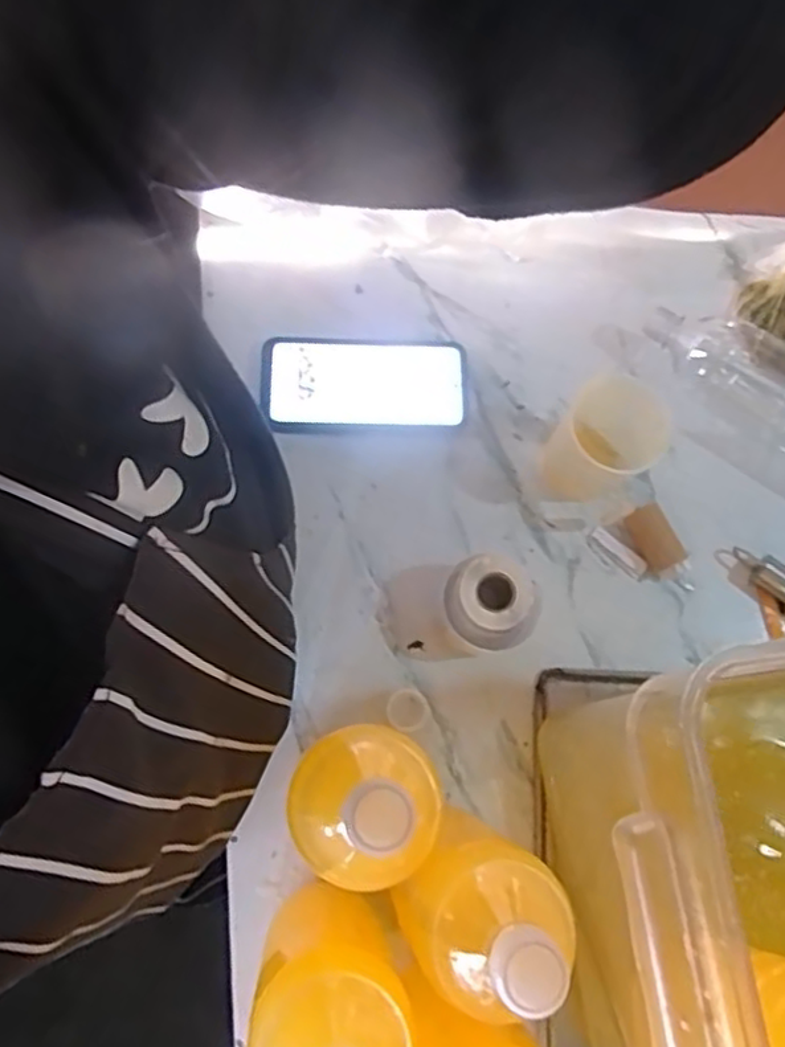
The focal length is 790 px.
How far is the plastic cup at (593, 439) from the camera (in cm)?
61.3
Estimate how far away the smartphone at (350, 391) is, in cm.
64.9
